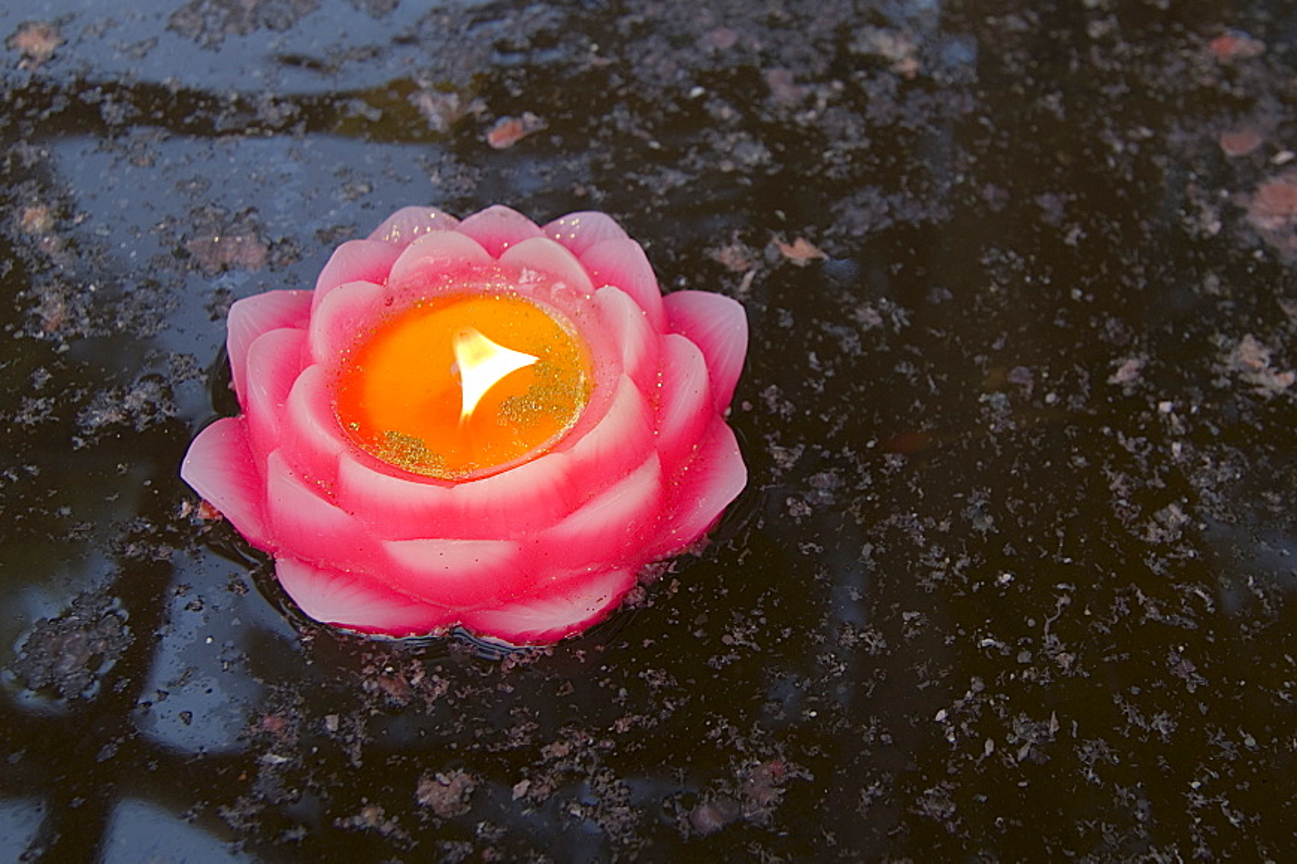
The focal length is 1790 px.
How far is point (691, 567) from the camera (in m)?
0.328
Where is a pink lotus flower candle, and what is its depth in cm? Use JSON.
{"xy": [478, 426], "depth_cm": 31.3}
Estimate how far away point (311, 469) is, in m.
0.307
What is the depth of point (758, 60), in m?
0.417
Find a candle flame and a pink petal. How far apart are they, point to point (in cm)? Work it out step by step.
Candle flame: at (482, 366), depth ≈ 31.5 cm
Pink petal: at (457, 500), depth ≈ 29.6 cm
Gap across the image ≈ 2.2 cm
Depth gap = 31.5 - 29.6 = 1.9 cm
Straight-line distance = sqrt(gap across the image^2 + depth gap^2) = sqrt(2.2^2 + 1.9^2) = 2.9 cm
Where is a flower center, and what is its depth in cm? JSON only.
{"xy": [463, 385], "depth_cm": 31.3}
